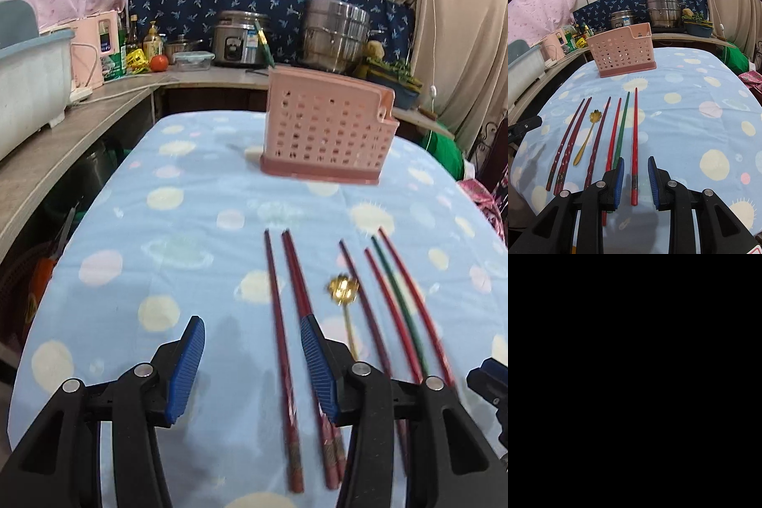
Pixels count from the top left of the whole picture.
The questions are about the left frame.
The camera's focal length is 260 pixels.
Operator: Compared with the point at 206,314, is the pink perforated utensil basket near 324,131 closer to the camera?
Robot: No.
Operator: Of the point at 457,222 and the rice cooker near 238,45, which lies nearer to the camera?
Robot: Going with the point at 457,222.
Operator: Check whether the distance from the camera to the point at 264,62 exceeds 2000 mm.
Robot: No.
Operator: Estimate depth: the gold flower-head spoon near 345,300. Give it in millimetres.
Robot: I'd say 215 mm.
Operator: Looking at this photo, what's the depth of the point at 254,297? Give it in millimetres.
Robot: It's about 214 mm away.
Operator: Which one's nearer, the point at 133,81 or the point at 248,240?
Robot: That would be the point at 248,240.
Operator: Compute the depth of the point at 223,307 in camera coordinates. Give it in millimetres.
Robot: The depth is 205 mm.
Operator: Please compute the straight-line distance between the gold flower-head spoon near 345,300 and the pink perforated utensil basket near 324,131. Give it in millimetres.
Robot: ~214 mm
